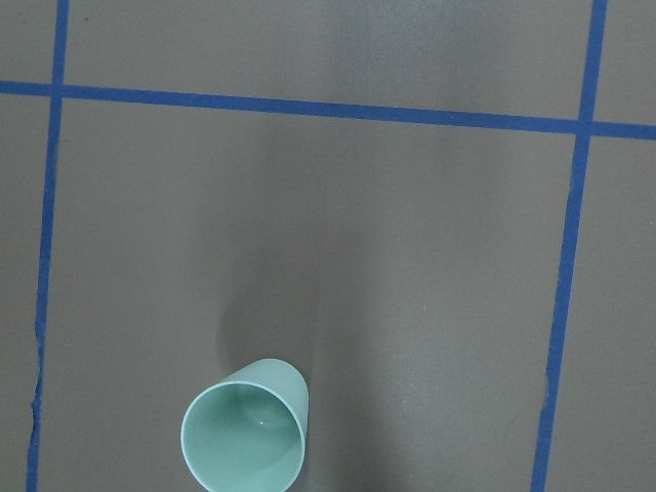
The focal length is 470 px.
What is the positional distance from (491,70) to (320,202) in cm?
15.7

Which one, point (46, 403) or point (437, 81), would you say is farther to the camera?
point (46, 403)

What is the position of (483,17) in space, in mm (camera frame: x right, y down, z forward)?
(112, -164, 342)

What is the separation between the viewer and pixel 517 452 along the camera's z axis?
1.166 ft

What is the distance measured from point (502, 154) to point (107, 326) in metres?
0.338

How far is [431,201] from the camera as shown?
35.3cm

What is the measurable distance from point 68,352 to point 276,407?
0.589 ft

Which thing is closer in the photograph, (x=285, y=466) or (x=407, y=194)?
(x=285, y=466)

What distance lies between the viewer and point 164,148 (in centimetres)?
37.2

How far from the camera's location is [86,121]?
14.87 inches

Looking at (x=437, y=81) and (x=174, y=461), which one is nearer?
(x=437, y=81)

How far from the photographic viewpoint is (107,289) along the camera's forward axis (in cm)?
38.4

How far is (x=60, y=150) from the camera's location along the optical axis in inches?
15.01

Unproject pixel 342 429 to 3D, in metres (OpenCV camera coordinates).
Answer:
(0.011, 0.145, 0.369)

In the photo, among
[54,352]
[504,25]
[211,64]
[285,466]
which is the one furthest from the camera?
[54,352]

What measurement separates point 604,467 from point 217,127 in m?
0.388

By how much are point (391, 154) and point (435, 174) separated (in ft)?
0.119

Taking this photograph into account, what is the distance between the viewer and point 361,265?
14.21 inches

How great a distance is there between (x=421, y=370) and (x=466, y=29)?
0.837 ft

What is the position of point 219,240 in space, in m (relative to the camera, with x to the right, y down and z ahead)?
(-0.085, -0.003, 0.372)

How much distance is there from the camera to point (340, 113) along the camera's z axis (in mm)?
357

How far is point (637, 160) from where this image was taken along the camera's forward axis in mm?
336

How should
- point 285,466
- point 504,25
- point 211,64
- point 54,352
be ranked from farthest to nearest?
point 54,352
point 211,64
point 504,25
point 285,466
